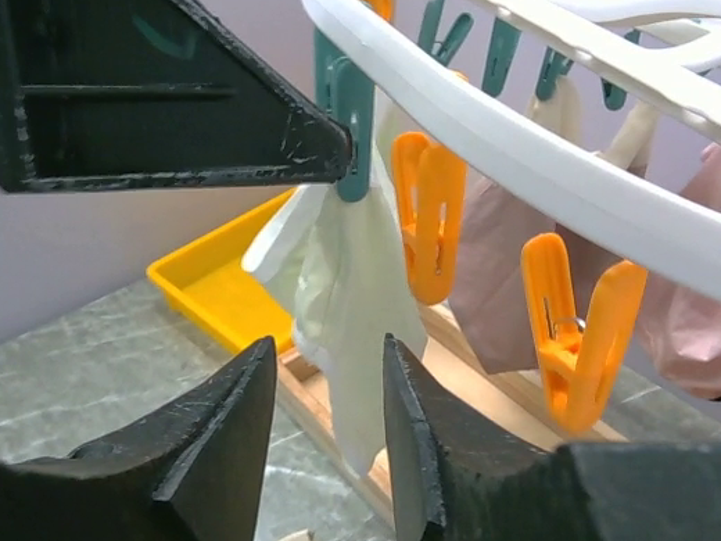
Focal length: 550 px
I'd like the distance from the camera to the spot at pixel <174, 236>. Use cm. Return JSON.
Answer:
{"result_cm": 86.2}
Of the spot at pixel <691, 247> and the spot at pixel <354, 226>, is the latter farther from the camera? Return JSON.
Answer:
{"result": true}
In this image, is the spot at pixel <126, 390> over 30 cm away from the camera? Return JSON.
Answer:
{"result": true}
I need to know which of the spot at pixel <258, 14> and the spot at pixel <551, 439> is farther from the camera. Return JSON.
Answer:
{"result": "spot at pixel <258, 14>"}
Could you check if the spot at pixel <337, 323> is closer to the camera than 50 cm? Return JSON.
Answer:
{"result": true}
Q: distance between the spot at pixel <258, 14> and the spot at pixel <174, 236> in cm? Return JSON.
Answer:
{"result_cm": 35.6}
